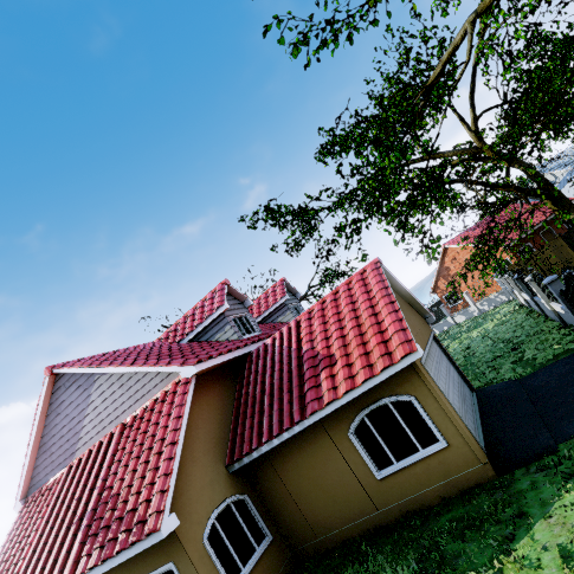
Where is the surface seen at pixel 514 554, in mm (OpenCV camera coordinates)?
(3669, 4339, 5767)

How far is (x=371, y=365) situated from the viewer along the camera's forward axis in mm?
8980

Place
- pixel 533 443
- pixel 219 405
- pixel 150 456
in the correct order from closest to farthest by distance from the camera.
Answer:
pixel 533 443
pixel 150 456
pixel 219 405

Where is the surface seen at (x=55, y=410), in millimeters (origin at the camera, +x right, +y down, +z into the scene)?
(-8656, 4673, 14187)

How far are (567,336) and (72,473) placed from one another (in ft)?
60.1

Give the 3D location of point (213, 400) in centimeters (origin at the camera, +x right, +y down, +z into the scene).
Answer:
(-229, 362, 1178)

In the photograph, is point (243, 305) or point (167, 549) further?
point (243, 305)

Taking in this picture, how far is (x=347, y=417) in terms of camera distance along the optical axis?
31.2 feet

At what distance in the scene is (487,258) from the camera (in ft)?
57.3

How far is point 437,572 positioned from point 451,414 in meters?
3.14

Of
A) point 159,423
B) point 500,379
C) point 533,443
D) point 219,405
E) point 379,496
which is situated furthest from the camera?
point 500,379

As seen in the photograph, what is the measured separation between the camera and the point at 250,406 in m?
11.5

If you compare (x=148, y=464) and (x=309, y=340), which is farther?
(x=309, y=340)

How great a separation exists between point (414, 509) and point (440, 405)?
2737mm

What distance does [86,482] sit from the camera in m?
11.8

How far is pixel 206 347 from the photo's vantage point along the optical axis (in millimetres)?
13888

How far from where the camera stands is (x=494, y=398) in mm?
11734

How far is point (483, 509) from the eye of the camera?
7.38 m

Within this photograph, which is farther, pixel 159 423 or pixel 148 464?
pixel 159 423

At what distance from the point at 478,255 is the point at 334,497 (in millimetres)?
13901

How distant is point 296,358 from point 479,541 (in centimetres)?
631

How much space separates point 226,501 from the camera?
9.72m

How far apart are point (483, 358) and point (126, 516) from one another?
53.3ft
